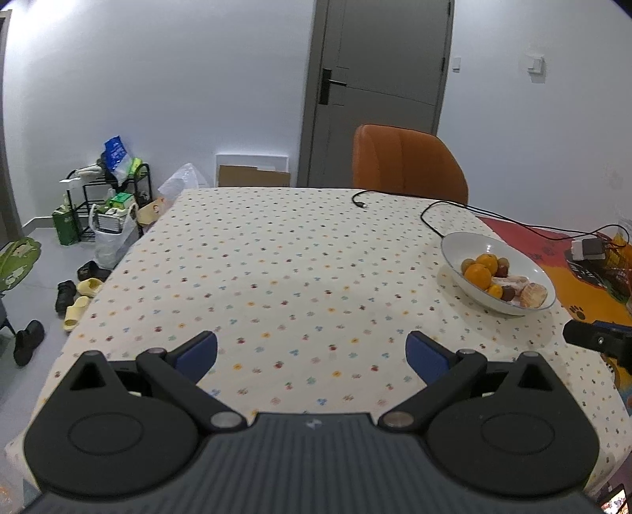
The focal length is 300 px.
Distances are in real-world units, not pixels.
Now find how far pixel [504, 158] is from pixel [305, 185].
approx. 122cm
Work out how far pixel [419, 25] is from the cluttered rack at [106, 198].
approx. 231cm
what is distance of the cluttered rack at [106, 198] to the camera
approx. 153cm
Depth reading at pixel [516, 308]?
approx. 30cm
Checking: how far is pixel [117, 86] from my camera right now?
approx. 134cm
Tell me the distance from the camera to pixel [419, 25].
approx. 132cm
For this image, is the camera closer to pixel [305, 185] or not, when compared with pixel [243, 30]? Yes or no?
no
